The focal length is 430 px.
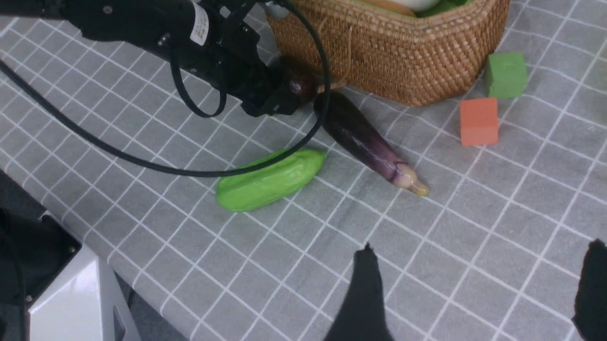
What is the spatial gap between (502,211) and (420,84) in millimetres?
153

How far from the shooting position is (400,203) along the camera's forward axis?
17.77 inches

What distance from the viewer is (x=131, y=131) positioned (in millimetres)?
581

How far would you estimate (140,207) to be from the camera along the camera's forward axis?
1.723ft

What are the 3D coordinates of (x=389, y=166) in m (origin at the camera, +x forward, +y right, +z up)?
(0.440, 0.079, 0.012)

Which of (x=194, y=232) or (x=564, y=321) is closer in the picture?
(x=564, y=321)

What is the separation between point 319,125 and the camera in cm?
46.7

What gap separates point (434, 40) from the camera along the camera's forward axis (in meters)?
0.40

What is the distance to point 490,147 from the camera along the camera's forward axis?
1.499ft

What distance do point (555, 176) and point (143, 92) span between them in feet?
1.72

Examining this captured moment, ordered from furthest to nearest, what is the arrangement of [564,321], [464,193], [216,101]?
[216,101]
[464,193]
[564,321]

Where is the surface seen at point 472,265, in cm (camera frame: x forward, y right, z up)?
(41.1, 15.2, -8.3)

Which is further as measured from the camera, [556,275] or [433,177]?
[433,177]

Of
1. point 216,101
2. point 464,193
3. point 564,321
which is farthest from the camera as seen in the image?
point 216,101

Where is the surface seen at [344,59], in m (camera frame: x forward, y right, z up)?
(0.481, 0.036, 0.132)

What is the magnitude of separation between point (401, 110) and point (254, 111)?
172 millimetres

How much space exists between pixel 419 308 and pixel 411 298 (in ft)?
0.04

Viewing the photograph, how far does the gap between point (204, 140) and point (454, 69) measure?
0.31 metres

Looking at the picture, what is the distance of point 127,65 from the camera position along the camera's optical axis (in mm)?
637

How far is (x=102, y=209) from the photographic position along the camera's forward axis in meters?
0.54

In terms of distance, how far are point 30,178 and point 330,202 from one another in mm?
420

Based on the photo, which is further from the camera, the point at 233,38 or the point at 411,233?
the point at 411,233

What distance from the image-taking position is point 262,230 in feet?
1.55
